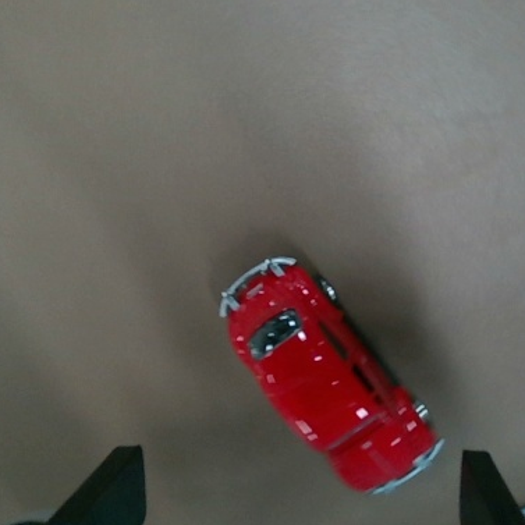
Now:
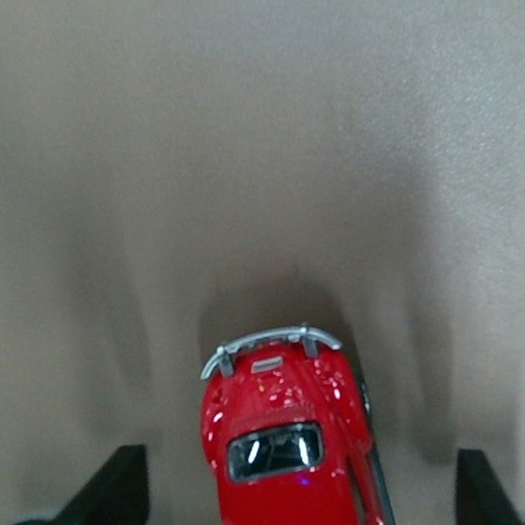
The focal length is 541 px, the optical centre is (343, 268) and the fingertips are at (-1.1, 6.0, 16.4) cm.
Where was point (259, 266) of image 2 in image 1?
[228, 235]
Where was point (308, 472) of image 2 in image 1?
[298, 335]
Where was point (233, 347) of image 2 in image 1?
[231, 289]
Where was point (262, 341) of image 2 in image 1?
[248, 280]
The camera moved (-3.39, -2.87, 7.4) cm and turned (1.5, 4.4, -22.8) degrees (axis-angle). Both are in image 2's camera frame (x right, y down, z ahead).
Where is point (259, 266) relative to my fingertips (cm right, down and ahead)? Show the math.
In image 1: (228, 235)
Lens distortion: small
With the camera's turn undone = (228, 235) rotated by (-1.5, -4.4, 22.8) degrees = (205, 197)
Disparity in y = 197 − 266 = -69 px
Pixels from centre = 197 − 268 = -71 px
Depth = (focal length × move down − pixels from centre × move ahead) ÷ disparity = (541 × (-2.87) − (-71) × 7.4) ÷ (-69) = (-1552.67 − (-525.4)) ÷ (-69) = -1027.27 ÷ (-69) = 14.9 cm
Right of the camera = (x − centre x) × depth ÷ focal length = (259 − 343) × 14.9 ÷ 541 = -2.3 cm
Down from the camera = (y − centre y) × depth ÷ focal length = (266 − 268) × 14.9 ÷ 541 = -0.1 cm
From the fingertips = (right, down, depth) − fingertips = (-2.3, -0.1, 14.9) − (-1.1, 6.0, 16.4) = (-1.2, -6.1, -1.5) cm
Would closing now pinch that exact spot? no
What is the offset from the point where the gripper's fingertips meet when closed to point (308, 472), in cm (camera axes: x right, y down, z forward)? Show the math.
In image 1: (298, 335)
Lens distortion: small
With the camera's turn undone = (298, 335) rotated by (-1.5, -4.4, 22.8) degrees = (231, 319)
Disparity in y = 319 − 472 = -153 px
Pixels from centre = 319 − 268 = 51 px
Depth = (focal length × move down − pixels from centre × move ahead) ÷ disparity = (541 × (-2.87) − 51 × 7.4) ÷ (-153) = (-1552.67 − 377.4) ÷ (-153) = -1930.07 ÷ (-153) = 12.6 cm
Right of the camera = (x − centre x) × depth ÷ focal length = (308 − 343) × 12.6 ÷ 541 = -0.8 cm
Down from the camera = (y − centre y) × depth ÷ focal length = (472 − 268) × 12.6 ÷ 541 = 4.8 cm
From the fingertips = (right, down, depth) − fingertips = (-0.8, 4.8, 12.6) − (-1.1, 6.0, 16.4) = (0.3, -1.2, -3.8) cm
Would closing now pinch that exact spot? maybe
